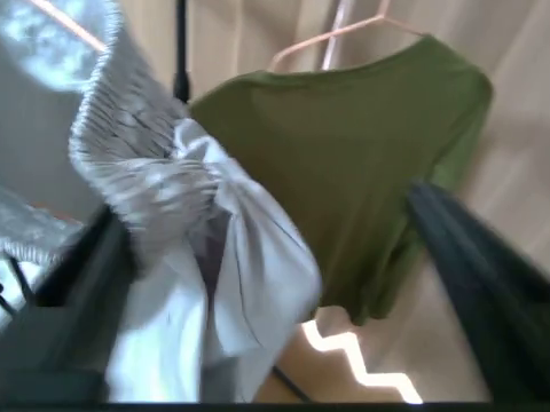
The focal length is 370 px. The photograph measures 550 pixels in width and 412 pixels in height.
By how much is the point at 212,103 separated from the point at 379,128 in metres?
0.204

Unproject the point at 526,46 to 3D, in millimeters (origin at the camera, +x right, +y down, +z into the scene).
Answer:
(315, -201, 483)

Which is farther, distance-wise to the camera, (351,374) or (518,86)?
(351,374)

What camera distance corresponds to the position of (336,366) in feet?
3.529

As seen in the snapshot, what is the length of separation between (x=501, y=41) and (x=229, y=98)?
367mm

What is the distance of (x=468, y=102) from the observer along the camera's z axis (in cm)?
45.0

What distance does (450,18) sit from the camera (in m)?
0.506

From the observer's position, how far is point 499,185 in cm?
60.4

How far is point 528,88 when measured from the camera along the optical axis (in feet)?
1.665

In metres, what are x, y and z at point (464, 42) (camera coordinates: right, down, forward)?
(0.255, -0.220, 0.515)

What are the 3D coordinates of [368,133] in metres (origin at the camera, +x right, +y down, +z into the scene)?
(0.112, -0.088, 0.457)

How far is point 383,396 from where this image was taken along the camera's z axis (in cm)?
105.9

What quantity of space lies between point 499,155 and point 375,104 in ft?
0.864

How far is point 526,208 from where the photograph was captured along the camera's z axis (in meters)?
0.602

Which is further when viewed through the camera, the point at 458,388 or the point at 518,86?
the point at 458,388

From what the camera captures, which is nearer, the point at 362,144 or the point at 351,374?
the point at 362,144

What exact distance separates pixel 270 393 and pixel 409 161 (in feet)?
2.619

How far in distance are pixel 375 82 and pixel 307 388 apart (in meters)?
0.880

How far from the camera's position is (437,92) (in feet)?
1.458

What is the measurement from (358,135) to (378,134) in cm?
2.7

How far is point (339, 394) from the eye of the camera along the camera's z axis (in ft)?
3.401
